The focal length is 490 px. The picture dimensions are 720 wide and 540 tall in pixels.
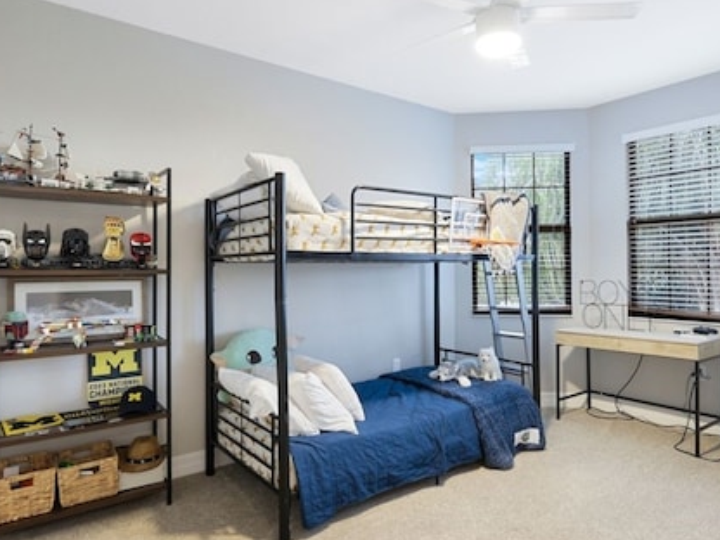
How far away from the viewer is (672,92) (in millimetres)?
3797

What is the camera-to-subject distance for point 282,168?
2768mm

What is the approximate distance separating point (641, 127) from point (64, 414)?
4.58 m

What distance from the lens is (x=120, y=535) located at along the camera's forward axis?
2428 mm

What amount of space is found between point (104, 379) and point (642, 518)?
9.84 ft

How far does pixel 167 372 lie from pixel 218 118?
5.42 feet

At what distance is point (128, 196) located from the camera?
2.67m

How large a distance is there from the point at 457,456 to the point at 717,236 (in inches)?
105

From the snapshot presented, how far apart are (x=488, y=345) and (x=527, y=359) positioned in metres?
0.51

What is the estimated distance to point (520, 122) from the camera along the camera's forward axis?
4.43 m

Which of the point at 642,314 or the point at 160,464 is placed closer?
the point at 160,464

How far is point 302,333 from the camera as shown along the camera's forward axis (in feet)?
12.0

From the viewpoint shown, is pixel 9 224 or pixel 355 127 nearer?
pixel 9 224

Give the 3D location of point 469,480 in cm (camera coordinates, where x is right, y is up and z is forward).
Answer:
(67, -128, 291)

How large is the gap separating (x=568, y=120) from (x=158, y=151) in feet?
11.3

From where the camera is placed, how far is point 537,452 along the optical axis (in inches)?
129

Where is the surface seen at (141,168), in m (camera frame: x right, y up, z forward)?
(-1.30, 0.60, 3.05)

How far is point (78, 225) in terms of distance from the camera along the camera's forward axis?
112 inches

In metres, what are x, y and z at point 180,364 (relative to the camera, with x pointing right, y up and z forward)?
(-1.11, -0.59, 3.14)

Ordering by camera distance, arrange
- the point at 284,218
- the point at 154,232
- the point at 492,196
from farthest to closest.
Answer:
the point at 492,196, the point at 154,232, the point at 284,218

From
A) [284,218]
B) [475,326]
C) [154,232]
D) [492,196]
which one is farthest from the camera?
[475,326]

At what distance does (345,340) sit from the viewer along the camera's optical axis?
3.88 metres

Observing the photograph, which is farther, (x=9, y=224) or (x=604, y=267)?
(x=604, y=267)
